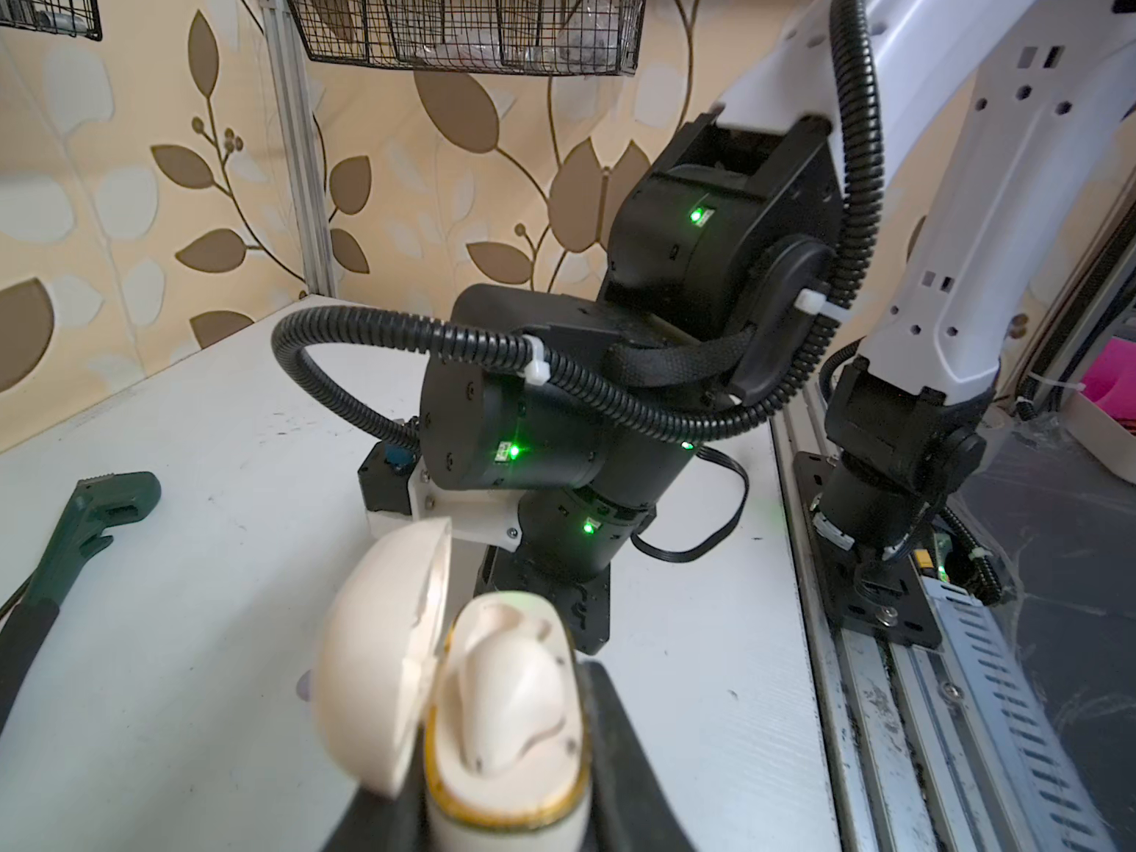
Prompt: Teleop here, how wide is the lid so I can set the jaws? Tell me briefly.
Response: Around 1.7 cm, I'd say.

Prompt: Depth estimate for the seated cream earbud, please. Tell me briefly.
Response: Roughly 6.7 cm.

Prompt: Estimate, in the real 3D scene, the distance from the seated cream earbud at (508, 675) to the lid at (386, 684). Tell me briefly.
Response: About 1.7 cm apart.

